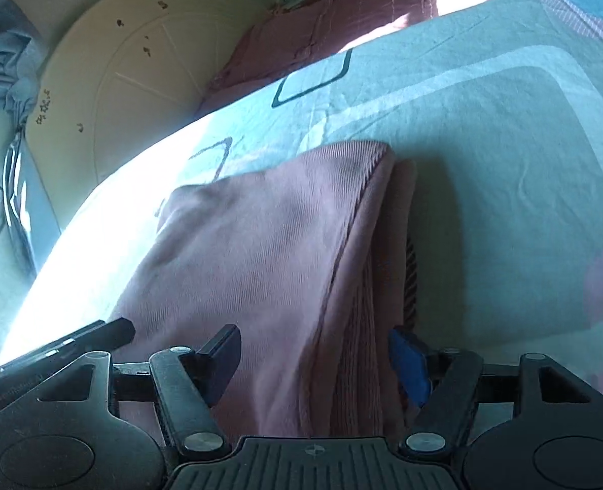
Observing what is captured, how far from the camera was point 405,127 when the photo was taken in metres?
0.28

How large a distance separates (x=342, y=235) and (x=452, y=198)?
0.08m

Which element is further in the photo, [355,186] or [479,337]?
[355,186]

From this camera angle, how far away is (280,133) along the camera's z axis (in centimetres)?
38.8

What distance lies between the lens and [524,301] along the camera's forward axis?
157 mm

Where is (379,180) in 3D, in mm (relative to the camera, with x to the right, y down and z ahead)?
(44, -36, 208)

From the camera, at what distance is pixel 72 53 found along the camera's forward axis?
95.4 cm

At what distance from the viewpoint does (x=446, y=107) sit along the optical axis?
0.863ft

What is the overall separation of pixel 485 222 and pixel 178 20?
1646mm

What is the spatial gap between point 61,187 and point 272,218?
0.94 m

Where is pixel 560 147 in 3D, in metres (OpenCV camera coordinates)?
(0.155, -0.059, 0.185)

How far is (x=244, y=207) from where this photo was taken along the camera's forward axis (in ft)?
0.92

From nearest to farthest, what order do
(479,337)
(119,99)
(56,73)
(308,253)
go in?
(479,337)
(308,253)
(56,73)
(119,99)

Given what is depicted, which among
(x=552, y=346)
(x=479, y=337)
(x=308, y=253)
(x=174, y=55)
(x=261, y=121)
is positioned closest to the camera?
(x=552, y=346)

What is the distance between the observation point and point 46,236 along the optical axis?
33.54 inches

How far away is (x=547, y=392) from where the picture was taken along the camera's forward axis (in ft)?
0.23

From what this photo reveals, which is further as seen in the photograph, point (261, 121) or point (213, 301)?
point (261, 121)

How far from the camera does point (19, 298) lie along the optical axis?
0.82m

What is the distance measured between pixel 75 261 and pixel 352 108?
49.9 centimetres

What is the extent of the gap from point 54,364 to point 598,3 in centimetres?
50.6

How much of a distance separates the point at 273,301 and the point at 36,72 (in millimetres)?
1109

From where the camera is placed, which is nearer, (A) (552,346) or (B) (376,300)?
(A) (552,346)

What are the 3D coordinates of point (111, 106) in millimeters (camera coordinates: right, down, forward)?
(-627, -451, 1080)
